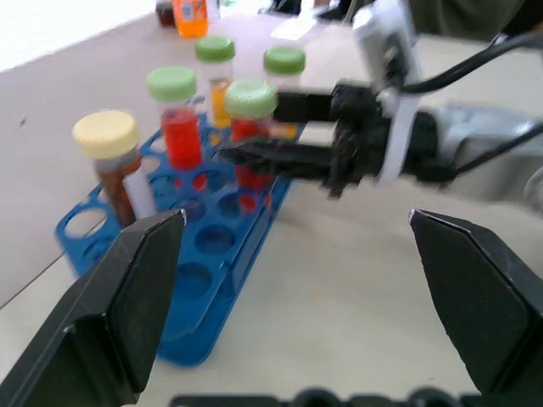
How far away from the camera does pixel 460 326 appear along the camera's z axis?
0.255ft

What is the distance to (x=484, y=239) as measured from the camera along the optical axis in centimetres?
7.5

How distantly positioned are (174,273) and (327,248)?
20.0cm

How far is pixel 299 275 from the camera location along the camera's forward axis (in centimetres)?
25.9

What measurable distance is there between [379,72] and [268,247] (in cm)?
15.7

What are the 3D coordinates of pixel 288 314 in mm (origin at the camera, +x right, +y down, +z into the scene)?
(13, 78, 236)

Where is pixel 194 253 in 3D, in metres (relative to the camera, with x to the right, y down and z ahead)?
(-0.051, 0.033, 0.223)

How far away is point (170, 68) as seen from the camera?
24.6 centimetres

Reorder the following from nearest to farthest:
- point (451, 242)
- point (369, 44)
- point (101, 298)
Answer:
point (101, 298) → point (451, 242) → point (369, 44)

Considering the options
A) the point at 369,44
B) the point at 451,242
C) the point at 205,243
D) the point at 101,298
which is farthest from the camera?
the point at 205,243

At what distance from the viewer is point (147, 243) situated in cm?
7.4

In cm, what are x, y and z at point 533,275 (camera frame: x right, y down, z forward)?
(5.2, 1.4, 6.5)

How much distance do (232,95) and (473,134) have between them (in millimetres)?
151

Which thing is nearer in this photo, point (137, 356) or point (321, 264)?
point (137, 356)

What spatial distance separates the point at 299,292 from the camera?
249mm

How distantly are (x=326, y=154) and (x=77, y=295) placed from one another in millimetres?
179

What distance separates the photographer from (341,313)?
9.24 inches

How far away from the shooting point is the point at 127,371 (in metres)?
0.07

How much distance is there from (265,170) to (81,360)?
0.19 meters

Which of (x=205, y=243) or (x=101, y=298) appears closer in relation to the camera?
(x=101, y=298)

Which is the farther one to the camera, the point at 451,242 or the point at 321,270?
the point at 321,270

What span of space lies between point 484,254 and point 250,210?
0.631 ft

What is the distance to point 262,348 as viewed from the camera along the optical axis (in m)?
0.22
